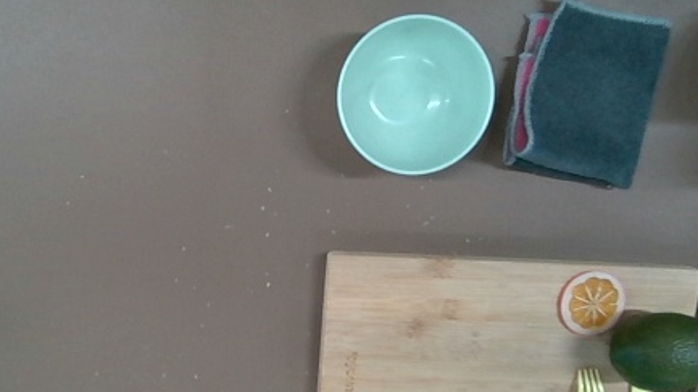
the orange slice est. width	56 mm
